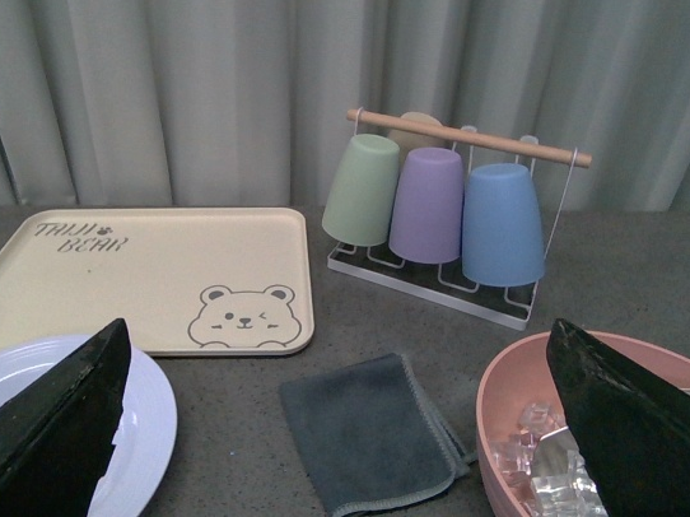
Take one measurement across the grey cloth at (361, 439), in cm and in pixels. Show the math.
Physical size ≈ 12.1 cm
Opposite edges: (300, 457), (441, 417)
Size in pixels = √((441 − 300)² + (457 − 417)²) = 147 px
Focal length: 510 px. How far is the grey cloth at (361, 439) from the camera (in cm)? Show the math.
Distance = focal length × physical size / size in pixels = 510 × 12.1 / 147 = 42.0 cm
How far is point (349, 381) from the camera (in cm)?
45.5
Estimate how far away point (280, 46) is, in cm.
65.4
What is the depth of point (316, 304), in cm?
56.4
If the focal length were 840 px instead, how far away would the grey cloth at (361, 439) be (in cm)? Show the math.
Distance = focal length × physical size / size in pixels = 840 × 12.1 / 147 = 69.1 cm
